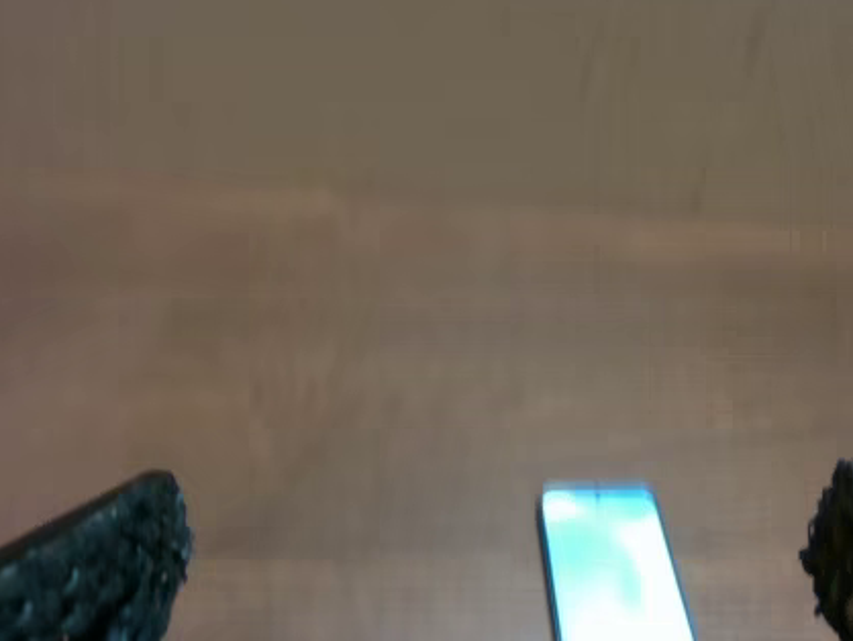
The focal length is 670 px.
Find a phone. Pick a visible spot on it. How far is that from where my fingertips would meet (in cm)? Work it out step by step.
Where the fingertips would meet: at (505, 509), depth ≈ 9.5 cm
Phone: at (613, 576), depth ≈ 37.6 cm
Ahead = object depth - fingertip depth = 37.6 - 9.5 = 28.1 cm
Right of the fingertips ≈ 5.8 cm
Down from the fingertips ≈ 13.8 cm
Straight-line distance = √(ahead² + right² + down²) = √(28.1² + 5.8² + 13.8²) = 31.8 cm
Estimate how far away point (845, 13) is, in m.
0.594
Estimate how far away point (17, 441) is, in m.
0.395
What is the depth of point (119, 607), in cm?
8.2
